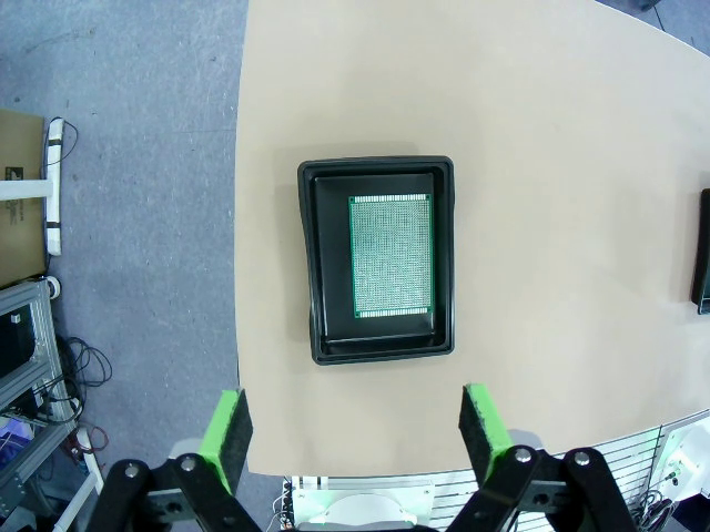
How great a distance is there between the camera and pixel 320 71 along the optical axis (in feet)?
1.15

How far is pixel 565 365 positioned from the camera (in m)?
0.43

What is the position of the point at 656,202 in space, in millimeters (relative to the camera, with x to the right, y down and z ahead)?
(384, -88, 404)

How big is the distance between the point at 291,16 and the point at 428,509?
0.75 metres

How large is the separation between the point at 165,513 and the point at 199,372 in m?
1.37

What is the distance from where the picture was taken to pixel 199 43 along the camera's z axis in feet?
3.59

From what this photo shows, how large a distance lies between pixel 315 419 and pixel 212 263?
3.112 ft

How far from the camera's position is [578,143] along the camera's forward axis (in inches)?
15.04

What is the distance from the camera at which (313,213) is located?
35.9 cm

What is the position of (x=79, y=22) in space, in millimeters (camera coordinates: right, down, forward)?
(-1027, -926, 1013)

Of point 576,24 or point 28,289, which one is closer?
point 576,24

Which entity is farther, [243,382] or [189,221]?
[189,221]

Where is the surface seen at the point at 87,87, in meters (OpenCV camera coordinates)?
(-0.947, -0.651, 1.077)

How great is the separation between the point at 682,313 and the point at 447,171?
0.43 m

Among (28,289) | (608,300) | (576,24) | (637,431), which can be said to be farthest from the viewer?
(28,289)

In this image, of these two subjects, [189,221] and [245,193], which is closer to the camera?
[245,193]

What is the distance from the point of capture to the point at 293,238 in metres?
0.38

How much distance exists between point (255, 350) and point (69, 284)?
125.9 centimetres

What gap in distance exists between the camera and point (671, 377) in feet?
1.51

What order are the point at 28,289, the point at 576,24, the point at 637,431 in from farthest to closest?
the point at 28,289 → the point at 637,431 → the point at 576,24

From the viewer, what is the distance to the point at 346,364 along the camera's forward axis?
40.9 cm

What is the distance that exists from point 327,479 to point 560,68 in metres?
0.66

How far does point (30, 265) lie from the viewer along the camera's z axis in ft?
3.56
